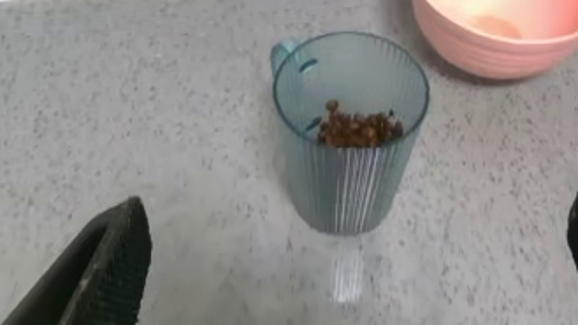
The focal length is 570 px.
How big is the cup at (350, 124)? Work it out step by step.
True size ≈ 12.7 cm
Edge pixels: (350, 32), (350, 236)
Size in pixels = 236 − 32 = 204 px
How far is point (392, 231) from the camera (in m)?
0.39
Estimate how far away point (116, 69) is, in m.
0.46
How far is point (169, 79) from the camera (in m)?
0.45
